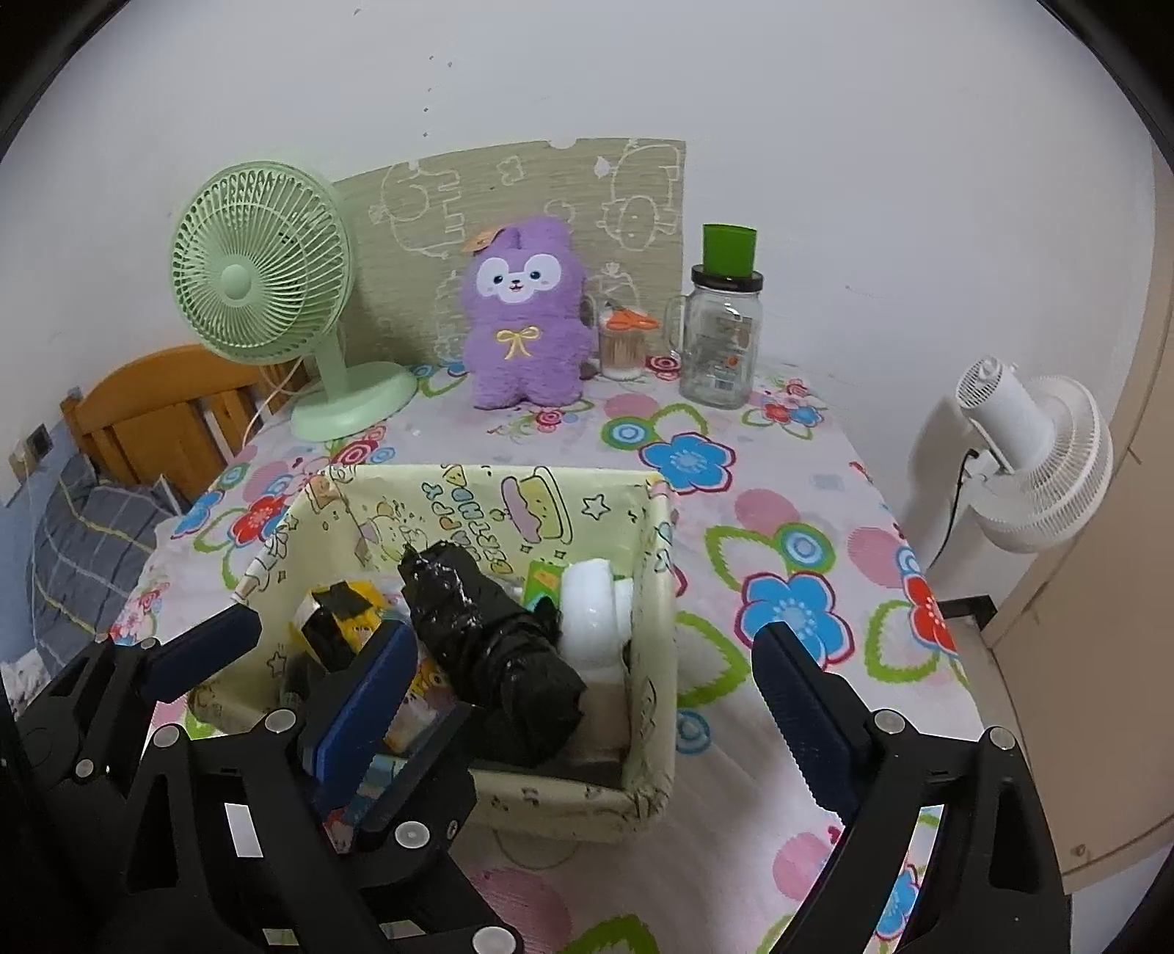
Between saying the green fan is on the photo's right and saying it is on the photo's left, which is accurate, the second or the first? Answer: The second.
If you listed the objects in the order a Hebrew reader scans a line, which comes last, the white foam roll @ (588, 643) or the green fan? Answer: The green fan.
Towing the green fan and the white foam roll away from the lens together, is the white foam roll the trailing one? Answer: Yes.
